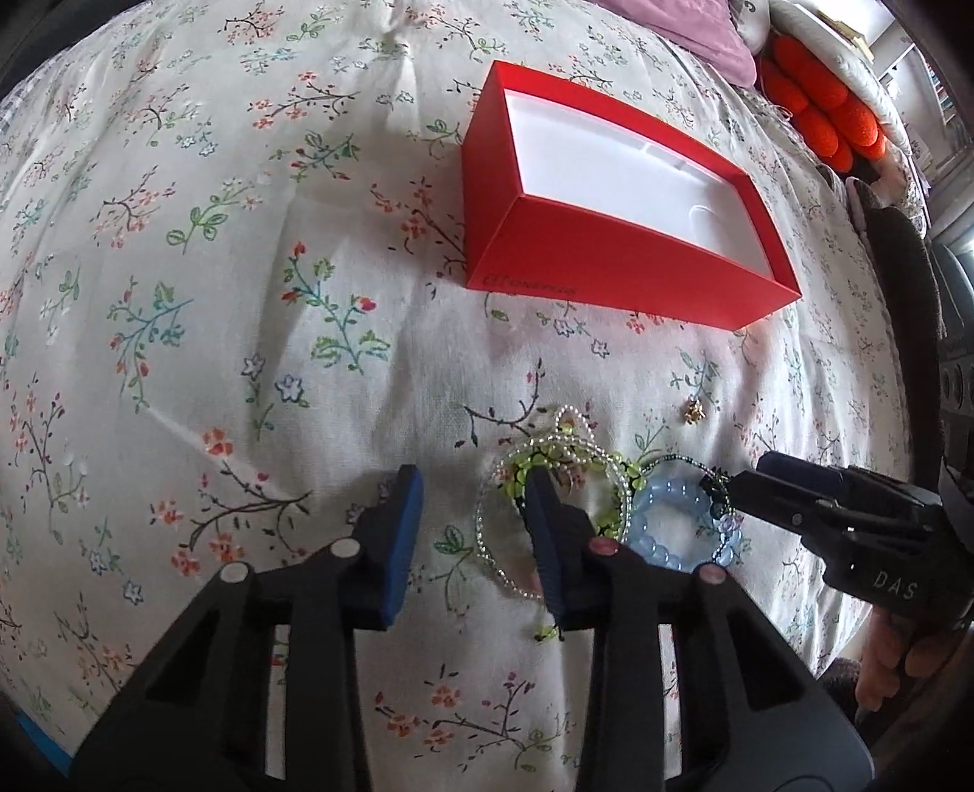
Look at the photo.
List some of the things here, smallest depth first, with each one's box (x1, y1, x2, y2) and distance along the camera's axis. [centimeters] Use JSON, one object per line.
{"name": "red cardboard box", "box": [462, 62, 801, 330], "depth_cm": 13.1}
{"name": "blue bead bracelet", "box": [623, 454, 743, 573], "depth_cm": 15.1}
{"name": "small gold charm", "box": [683, 397, 706, 425], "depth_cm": 16.0}

